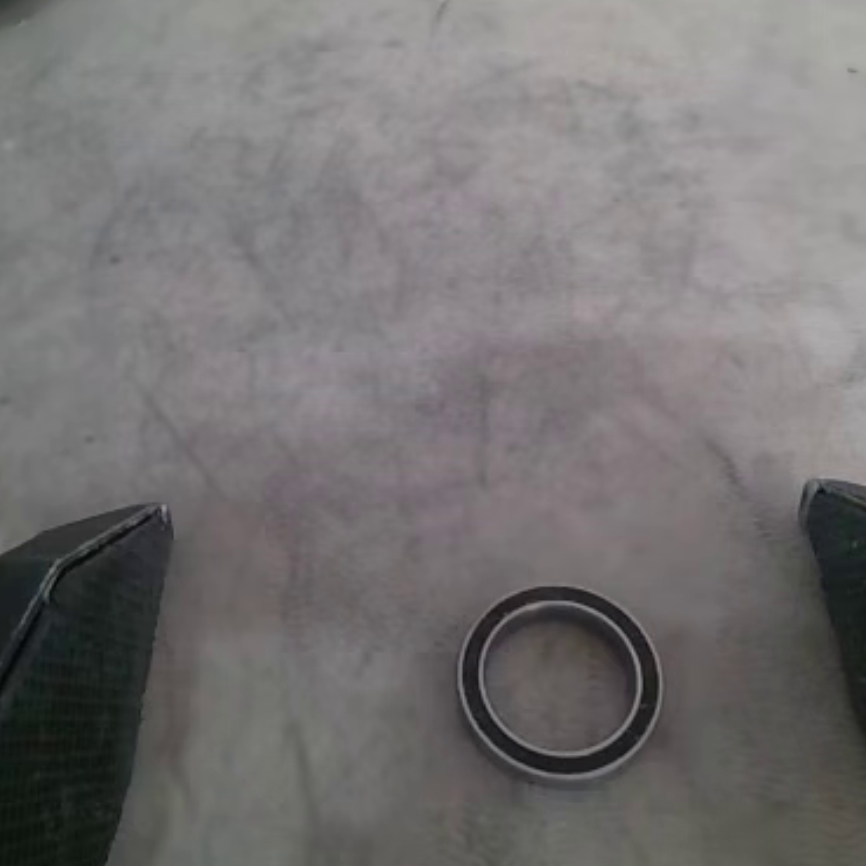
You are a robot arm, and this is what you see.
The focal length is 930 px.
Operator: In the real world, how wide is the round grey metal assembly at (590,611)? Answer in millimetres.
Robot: Around 21mm.
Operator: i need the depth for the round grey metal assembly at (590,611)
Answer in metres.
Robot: Around 0.099m.
